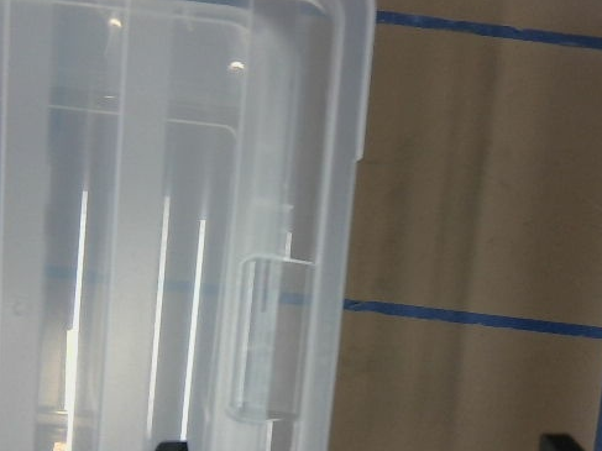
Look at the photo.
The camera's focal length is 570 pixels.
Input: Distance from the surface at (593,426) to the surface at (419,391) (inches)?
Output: 6.0 inches
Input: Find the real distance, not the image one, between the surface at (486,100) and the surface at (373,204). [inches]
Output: 5.0 inches
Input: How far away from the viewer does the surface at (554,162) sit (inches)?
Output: 18.9 inches
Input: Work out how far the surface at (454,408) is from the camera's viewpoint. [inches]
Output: 19.0 inches
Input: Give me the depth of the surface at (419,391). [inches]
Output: 19.0 inches
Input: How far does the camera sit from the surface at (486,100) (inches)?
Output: 18.9 inches
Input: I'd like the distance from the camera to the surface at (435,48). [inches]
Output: 18.9 inches
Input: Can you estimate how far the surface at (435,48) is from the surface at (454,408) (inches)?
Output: 11.9 inches
